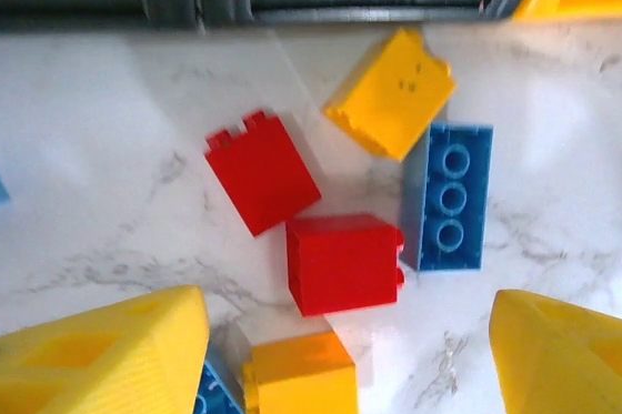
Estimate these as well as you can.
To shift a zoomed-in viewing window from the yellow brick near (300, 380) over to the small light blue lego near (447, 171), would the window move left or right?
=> right
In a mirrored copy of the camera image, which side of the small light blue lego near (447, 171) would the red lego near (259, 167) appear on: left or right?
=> right
